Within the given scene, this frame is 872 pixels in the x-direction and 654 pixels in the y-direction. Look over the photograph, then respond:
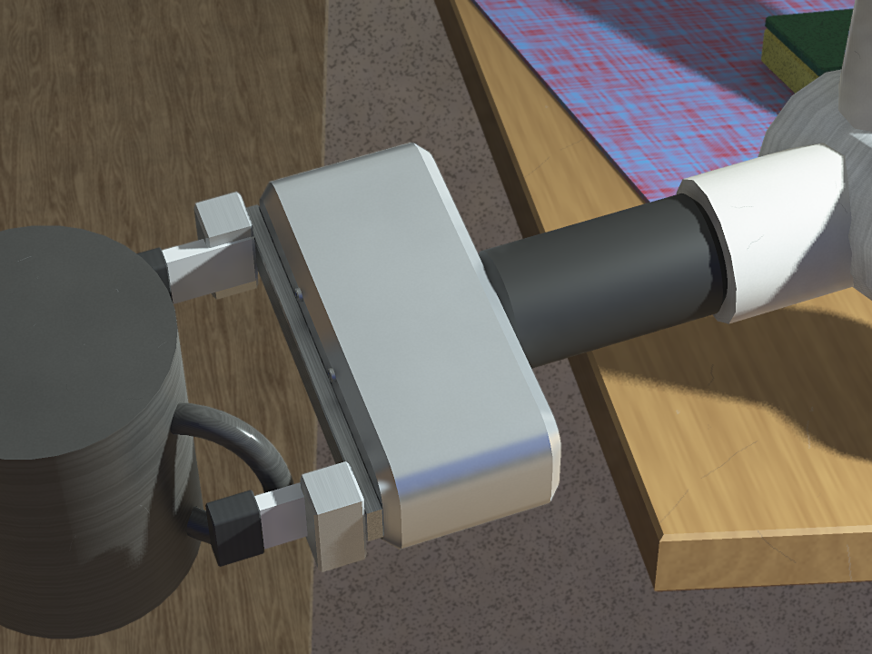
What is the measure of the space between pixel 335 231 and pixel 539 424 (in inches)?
3.94

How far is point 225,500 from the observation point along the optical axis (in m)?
0.814

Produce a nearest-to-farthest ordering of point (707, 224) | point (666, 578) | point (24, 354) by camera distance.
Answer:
1. point (24, 354)
2. point (707, 224)
3. point (666, 578)

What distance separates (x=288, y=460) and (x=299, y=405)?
0.379 feet

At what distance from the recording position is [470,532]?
89.61 inches

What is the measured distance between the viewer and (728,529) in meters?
1.029

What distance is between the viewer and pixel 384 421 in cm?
82.0

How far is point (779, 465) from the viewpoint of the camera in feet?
3.515

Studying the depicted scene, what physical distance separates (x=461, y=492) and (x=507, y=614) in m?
1.520

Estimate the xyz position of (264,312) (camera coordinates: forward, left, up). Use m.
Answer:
(3.101, 0.202, 0.018)

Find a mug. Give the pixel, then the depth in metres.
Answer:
(98, 437), 0.780 metres

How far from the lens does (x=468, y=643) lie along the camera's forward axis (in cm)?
233.5

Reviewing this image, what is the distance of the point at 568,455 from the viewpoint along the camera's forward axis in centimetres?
225.1

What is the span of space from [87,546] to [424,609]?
1504 millimetres

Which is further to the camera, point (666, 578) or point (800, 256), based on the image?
point (666, 578)

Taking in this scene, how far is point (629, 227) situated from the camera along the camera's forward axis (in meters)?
0.867

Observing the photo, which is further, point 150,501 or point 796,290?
point 796,290

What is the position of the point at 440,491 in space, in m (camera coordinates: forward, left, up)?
(0.816, -0.001, -0.051)
